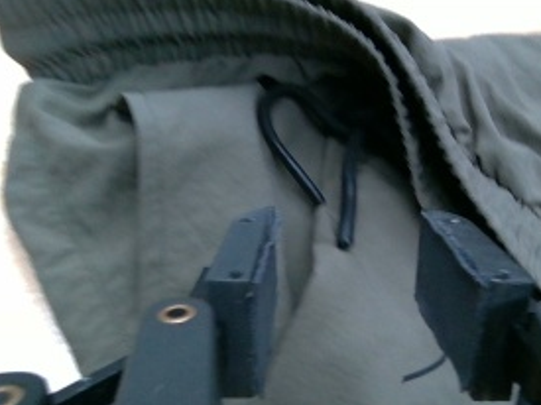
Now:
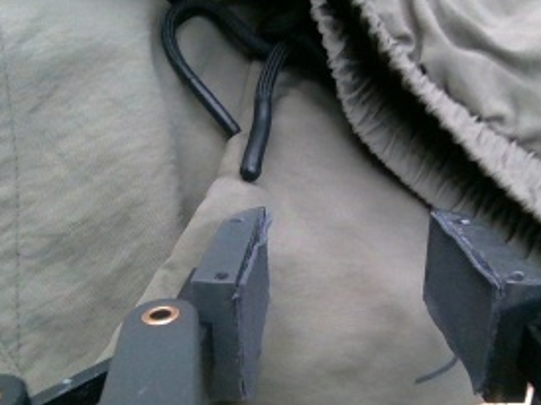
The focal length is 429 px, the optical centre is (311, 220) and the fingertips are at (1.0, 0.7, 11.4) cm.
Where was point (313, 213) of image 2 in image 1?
[390, 277]
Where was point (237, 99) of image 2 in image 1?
[317, 170]
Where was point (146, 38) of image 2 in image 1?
[253, 125]
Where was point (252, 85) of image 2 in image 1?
[335, 161]
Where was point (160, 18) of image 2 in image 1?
[259, 103]
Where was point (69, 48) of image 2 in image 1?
[202, 138]
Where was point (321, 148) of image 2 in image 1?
[393, 221]
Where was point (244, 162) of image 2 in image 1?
[340, 233]
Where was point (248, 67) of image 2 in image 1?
[325, 142]
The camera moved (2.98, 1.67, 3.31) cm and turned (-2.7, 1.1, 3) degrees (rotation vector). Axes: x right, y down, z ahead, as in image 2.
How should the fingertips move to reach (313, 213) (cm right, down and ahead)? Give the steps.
In image 1: (390, 277)
Lens distortion: small
Without the rotation = (390, 277) rotated by (2.7, -1.1, -3) degrees = (383, 252)
Parallax in x = 383 - 313 = 70 px
Pixels from centre = 383 - 311 = 72 px
Depth = (focal length × move right - pixels from centre × move ahead) / parallax = (429 × 2.98 - 72 × 3.31) / 70 = (1278.42 - 238.32) / 70 = 1040.1 / 70 = 14.9 cm
Right of the camera = (x - centre x) × depth / focal length = (313 - 311) × 14.9 / 429 = 0.1 cm
Down from the camera = (y - centre y) × depth / focal length = (213 - 220) × 14.9 / 429 = -0.2 cm
Offset = (right, down, depth) - fingertips = (0.1, -0.2, 14.9) - (1.0, 0.7, 11.4) = (-0.9, -0.9, 3.5) cm
Between the fingers? no
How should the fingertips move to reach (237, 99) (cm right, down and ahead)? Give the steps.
In image 1: (317, 170)
Lens distortion: small
Without the rotation = (317, 170) rotated by (2.7, -1.1, -3) degrees = (306, 149)
Parallax in x = 306 - 237 = 69 px
Pixels from centre = 306 - 311 = -5 px
Depth = (focal length × move right - pixels from centre × move ahead) / parallax = (429 × 2.98 - (-5) × 3.31) / 69 = (1278.42 - (-16.55)) / 69 = 1294.97 / 69 = 18.8 cm
Right of the camera = (x - centre x) × depth / focal length = (237 - 311) × 18.8 / 429 = -3.2 cm
Down from the camera = (y - centre y) × depth / focal length = (99 - 220) × 18.8 / 429 = -5.3 cm
Offset = (right, down, depth) - fingertips = (-3.2, -5.3, 18.8) - (1.0, 0.7, 11.4) = (-4.2, -6.0, 7.4) cm
Between the fingers? no
